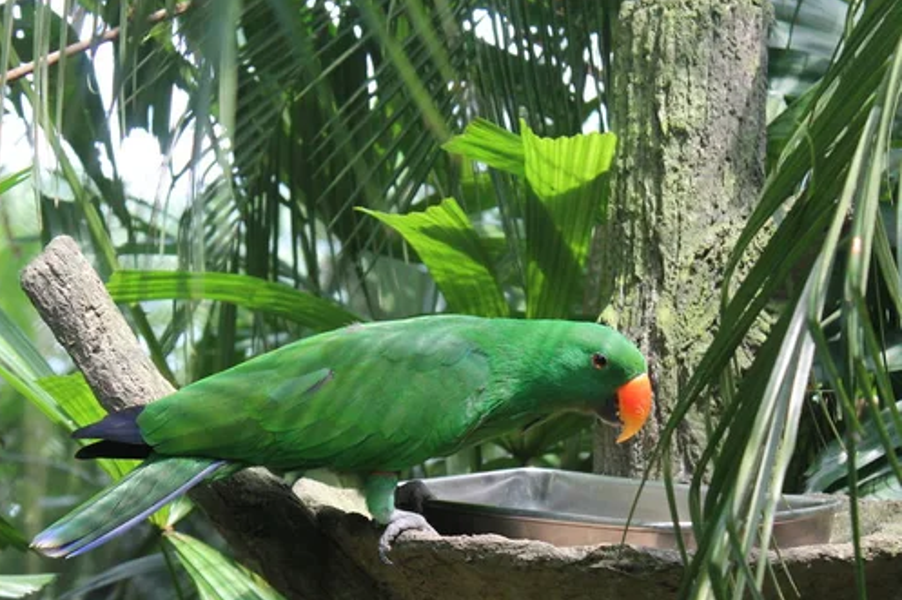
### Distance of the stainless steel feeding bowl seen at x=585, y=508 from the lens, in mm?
964 millimeters

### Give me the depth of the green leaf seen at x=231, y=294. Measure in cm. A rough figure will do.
111 centimeters

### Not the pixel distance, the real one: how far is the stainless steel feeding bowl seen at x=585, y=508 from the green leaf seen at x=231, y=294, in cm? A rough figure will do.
27 centimeters

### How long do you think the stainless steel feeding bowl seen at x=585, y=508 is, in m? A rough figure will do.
0.23 meters

